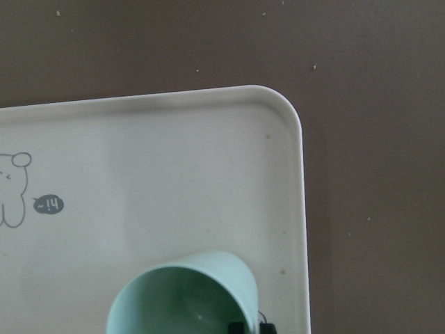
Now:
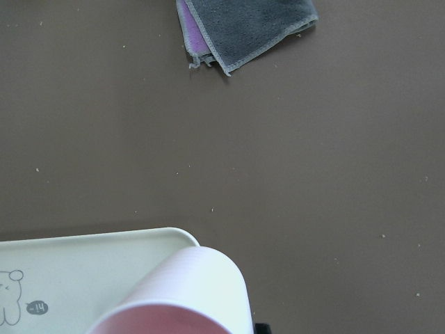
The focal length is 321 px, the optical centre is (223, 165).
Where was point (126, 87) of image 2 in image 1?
out of view
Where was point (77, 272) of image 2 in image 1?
[108, 155]
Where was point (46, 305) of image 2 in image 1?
[61, 201]
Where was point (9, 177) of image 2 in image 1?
[18, 25]
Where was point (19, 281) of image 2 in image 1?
[25, 168]
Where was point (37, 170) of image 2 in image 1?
[58, 13]
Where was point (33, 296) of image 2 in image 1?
[43, 188]
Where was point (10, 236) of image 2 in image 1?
[16, 106]
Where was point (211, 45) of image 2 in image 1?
out of view
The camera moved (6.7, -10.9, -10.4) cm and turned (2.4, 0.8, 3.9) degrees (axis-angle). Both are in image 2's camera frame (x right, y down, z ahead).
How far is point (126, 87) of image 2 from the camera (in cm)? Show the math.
Same point in image 1: out of view, so can't triangulate
Estimated depth ≈ 35.2 cm
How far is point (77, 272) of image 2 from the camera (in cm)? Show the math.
Same point in image 1: (108, 155)
Lens distortion: small
With the camera's turn undone = (108, 155) rotated by (-2.4, -0.8, -3.9) degrees = (103, 176)
Disparity in y = 176 − 272 = -96 px
Pixels from centre = 176 − 165 = 11 px
Depth = (focal length × move down − pixels from centre × move ahead) / disparity = (321 × (-10.9) − 11 × (-10.4)) / (-96) = (-3498.9 − (-114.4)) / (-96) = -3384.5 / (-96) = 35.3 cm
